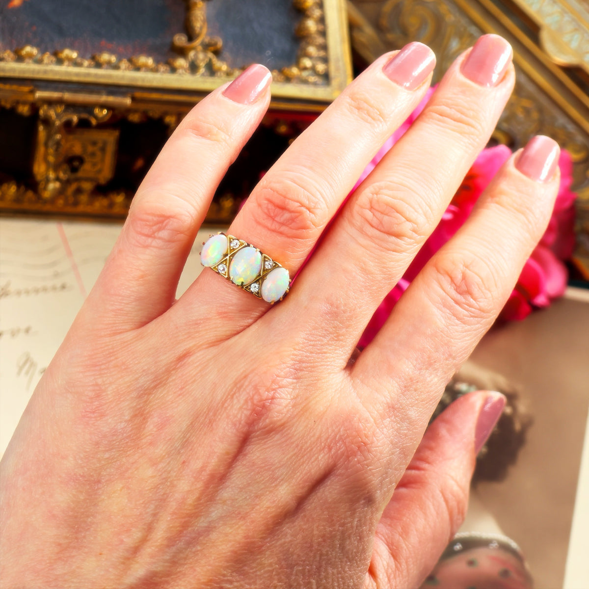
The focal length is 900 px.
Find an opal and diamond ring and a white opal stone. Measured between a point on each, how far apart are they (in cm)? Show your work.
Opal and diamond ring: at (246, 267), depth ~ 18.9 cm
White opal stone: at (245, 265), depth ~ 18.9 cm
Offset across the image ~ 0.0 cm
Depth offset = 18.9 - 18.9 = 0.0 cm
Total distance = sqrt(offset across the image**2 + depth offset**2) = sqrt(0.0**2 + 0.0**2) = 0.0 cm
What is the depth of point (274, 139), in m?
0.26
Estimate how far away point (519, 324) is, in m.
0.26
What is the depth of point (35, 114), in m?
0.25
